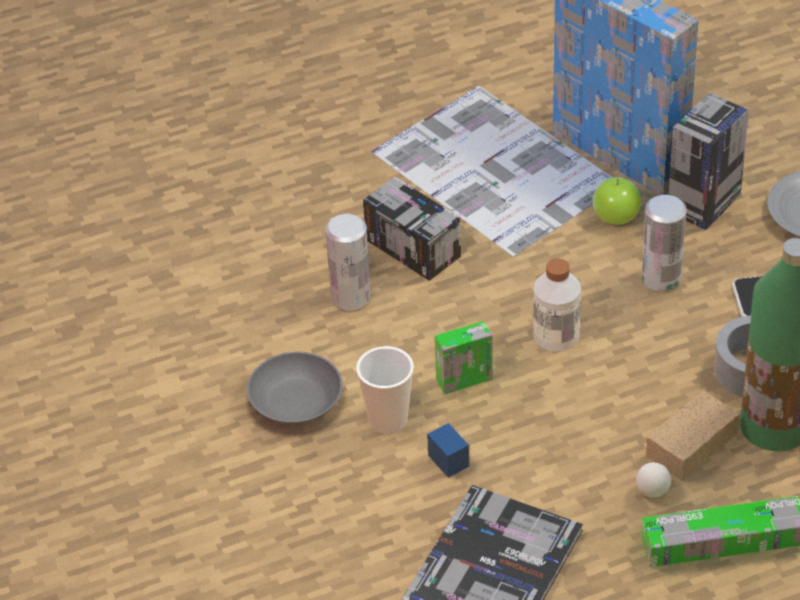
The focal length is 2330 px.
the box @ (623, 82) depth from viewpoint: 316 centimeters
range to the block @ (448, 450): 287 centimeters
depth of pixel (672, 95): 311 centimeters
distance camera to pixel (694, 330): 306 centimeters
